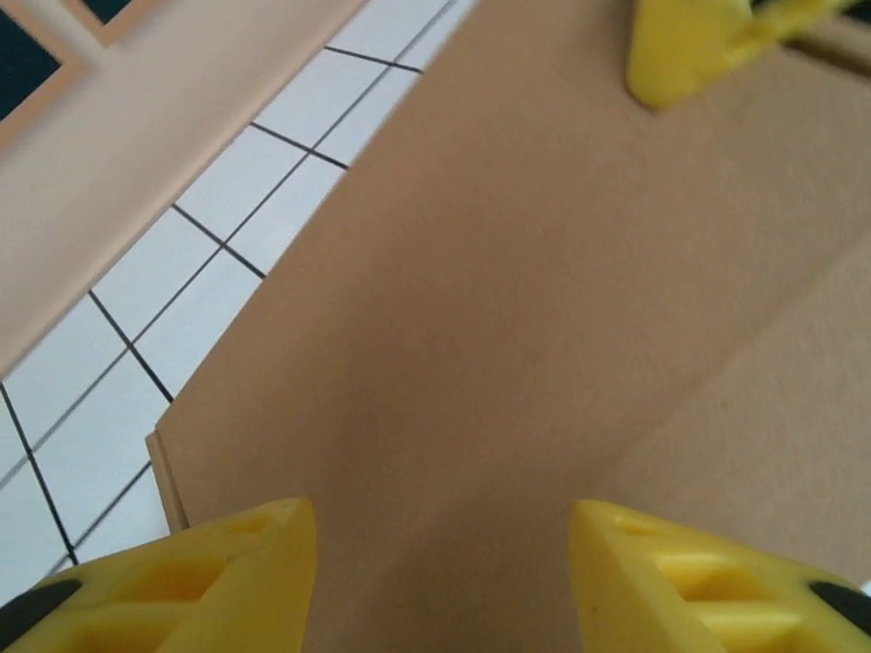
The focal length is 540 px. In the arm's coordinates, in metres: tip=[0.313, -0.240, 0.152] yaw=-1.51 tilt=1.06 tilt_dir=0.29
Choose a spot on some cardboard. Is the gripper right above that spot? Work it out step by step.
Cardboard: pixel (561, 295)
Where the gripper would land: (531, 574)
Error right in the image: about 0.021 m
Error up in the image: about 0.072 m
Image right, in the arm's axes = (cos(yaw), sin(yaw)) = (cos(-1.51), sin(-1.51)) = (0.061, -0.998)
Image up, in the arm's axes = (-sin(yaw), cos(yaw)) = (0.998, 0.061)
Move = error right * image right + error up * image up = 0.021 * (0.061, -0.998) + 0.072 * (0.998, 0.061) = (0.073, -0.017) m
New position = tip + move = (0.313, -0.240) + (0.073, -0.017) = (0.386, -0.257) m
Distance to move = sqrt(0.073^2 + (-0.017)^2) = 0.075 m
Lined up (within 0.02 m)? 0.075 >= 0.02, so no
